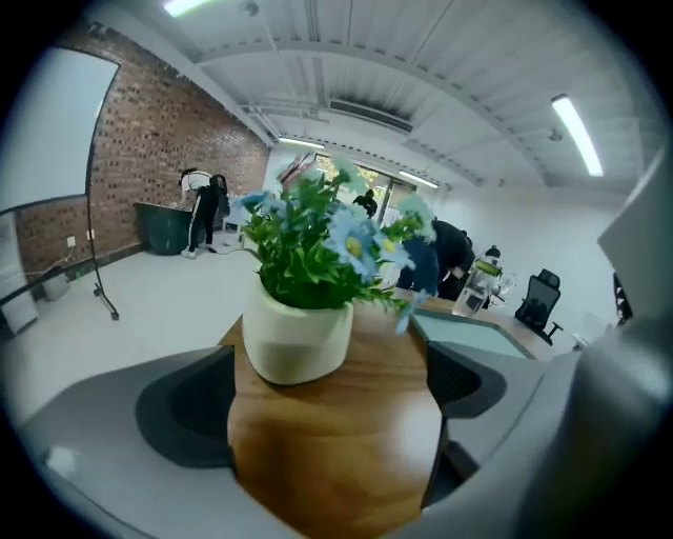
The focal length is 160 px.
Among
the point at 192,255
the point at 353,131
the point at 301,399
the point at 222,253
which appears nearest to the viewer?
the point at 301,399

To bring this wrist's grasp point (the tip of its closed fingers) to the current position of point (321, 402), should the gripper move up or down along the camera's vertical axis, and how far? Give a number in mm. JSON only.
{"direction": "down", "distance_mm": 66}

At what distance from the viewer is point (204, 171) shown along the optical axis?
81.71 inches

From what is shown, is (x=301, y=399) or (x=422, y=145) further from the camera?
(x=422, y=145)

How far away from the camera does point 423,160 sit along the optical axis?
335.5 cm

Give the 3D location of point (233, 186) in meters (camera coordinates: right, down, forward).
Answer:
(-2.402, -1.932, 3.102)

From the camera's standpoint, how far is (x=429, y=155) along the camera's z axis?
280.6cm

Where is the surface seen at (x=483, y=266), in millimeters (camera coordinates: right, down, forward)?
(364, -6, 312)

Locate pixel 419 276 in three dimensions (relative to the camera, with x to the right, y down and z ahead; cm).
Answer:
(65.1, 5.7, 117.0)

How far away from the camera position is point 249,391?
108 mm

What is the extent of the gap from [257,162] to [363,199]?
10.563 ft

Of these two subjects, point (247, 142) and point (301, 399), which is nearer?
point (301, 399)

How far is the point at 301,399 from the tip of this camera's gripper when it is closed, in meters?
0.073

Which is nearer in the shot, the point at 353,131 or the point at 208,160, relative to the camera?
the point at 208,160

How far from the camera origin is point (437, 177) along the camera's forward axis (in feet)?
12.925

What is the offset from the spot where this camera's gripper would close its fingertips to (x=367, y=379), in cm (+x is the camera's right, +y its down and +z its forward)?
(2.5, 6.5, 3.9)

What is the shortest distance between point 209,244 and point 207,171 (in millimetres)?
1433

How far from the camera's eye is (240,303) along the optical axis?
1268mm

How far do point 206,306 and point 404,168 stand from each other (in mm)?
5661

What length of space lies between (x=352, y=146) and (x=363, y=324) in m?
5.274

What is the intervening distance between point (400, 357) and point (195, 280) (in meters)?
1.898

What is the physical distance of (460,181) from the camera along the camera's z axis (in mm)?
3479

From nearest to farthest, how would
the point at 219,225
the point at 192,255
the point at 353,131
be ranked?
the point at 192,255 < the point at 353,131 < the point at 219,225

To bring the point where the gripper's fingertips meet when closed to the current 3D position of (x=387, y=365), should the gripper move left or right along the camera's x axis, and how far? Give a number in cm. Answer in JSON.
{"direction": "right", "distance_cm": 5.4}

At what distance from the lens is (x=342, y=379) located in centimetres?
14.5

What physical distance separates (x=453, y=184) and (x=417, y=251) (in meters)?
4.720

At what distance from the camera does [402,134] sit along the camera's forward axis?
2109 mm
